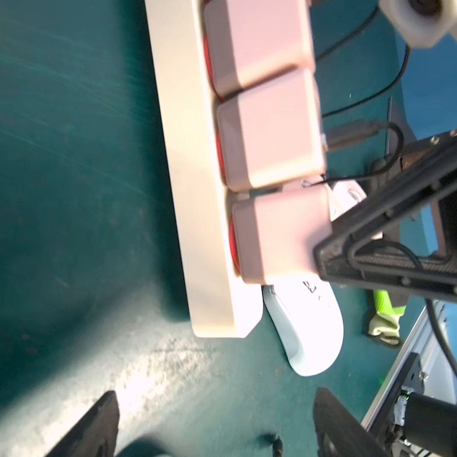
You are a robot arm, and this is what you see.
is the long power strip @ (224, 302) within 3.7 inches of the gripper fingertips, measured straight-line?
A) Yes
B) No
A
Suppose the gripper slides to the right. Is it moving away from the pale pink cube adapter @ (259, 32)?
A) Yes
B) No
B
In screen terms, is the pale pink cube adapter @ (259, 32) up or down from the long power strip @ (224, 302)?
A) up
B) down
A
